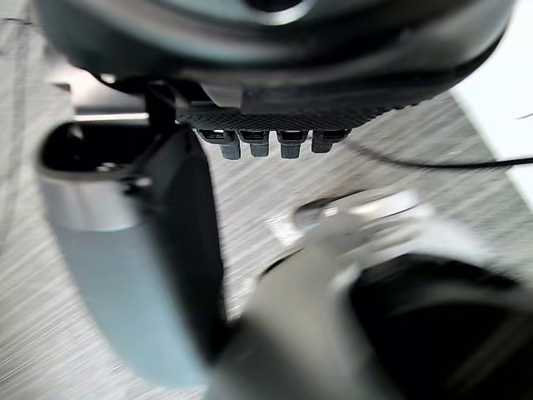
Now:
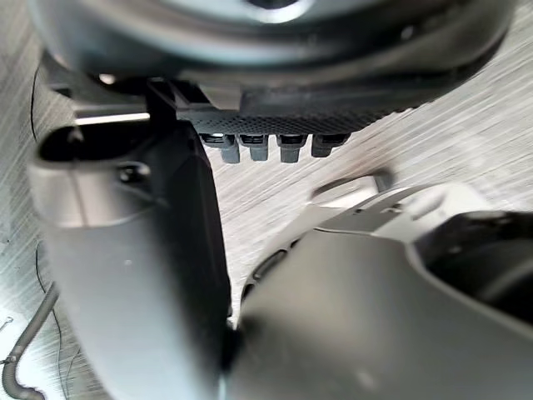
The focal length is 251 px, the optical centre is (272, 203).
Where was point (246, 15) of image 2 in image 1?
moved
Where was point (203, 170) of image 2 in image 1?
on the gripper
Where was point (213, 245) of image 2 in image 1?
on the gripper
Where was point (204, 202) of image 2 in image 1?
on the gripper
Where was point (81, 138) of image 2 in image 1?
on the gripper
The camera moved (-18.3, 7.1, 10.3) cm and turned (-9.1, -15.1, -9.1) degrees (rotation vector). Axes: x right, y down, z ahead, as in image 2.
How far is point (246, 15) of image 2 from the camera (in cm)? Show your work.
Same point in image 1: it moved, so can't triangulate
Depth ≈ 4.1 cm
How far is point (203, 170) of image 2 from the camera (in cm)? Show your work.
Same point in image 1: it moves with the camera, so can't triangulate
Depth ≈ 6.1 cm
